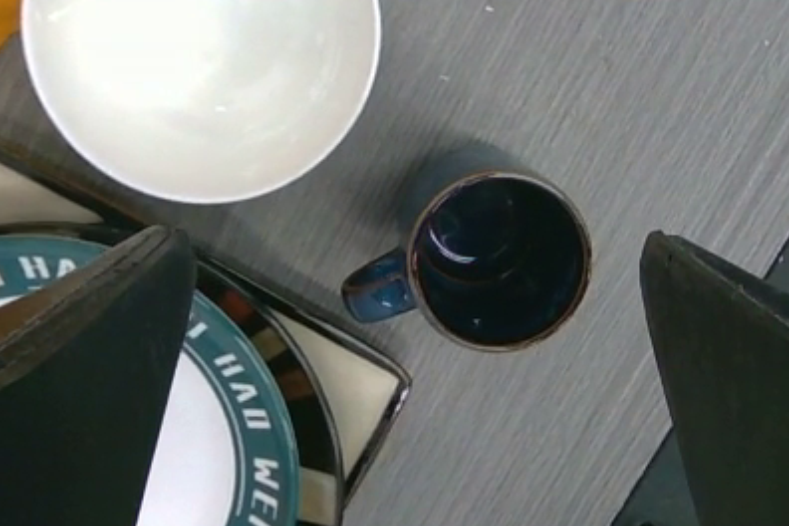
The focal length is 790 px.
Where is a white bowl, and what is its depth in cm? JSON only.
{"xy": [202, 22], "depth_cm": 30.7}
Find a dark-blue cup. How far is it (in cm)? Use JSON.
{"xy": [497, 260], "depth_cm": 32.0}
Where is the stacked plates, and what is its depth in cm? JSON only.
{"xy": [222, 465], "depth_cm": 31.7}
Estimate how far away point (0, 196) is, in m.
0.308
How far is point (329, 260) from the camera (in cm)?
34.0
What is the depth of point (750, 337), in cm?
10.1
